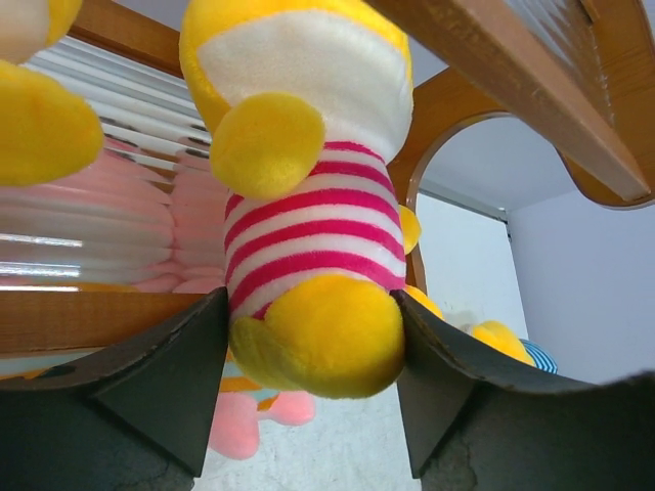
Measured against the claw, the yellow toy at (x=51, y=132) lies left.
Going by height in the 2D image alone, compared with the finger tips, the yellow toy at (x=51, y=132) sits higher.
